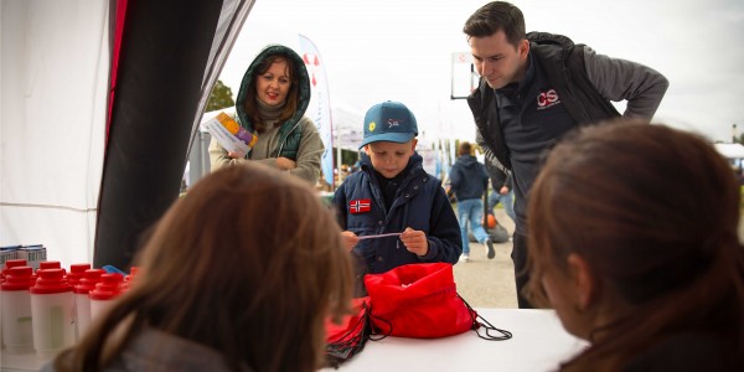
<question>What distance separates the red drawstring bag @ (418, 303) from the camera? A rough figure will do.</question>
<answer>~195 centimeters</answer>
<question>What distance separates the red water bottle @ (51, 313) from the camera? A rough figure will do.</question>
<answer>~180 centimeters</answer>
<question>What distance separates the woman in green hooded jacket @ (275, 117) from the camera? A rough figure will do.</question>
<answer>~265 centimeters</answer>
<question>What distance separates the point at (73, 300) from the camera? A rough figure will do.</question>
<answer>~184 centimeters</answer>
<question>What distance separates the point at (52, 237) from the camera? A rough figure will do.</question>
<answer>~273 centimeters</answer>
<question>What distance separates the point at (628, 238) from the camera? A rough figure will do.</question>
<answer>~121 centimeters</answer>
